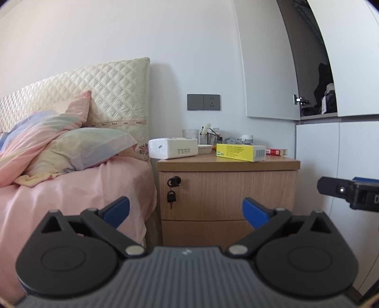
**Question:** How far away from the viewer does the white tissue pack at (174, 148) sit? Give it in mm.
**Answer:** 507

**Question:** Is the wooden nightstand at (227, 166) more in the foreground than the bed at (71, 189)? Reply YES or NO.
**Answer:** NO

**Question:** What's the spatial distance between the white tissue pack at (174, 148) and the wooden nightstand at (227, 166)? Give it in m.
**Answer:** 0.162

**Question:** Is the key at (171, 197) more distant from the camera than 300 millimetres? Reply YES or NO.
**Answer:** YES

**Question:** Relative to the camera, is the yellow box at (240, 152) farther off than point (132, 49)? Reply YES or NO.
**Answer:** NO

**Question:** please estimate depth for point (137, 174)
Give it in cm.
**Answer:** 54.5

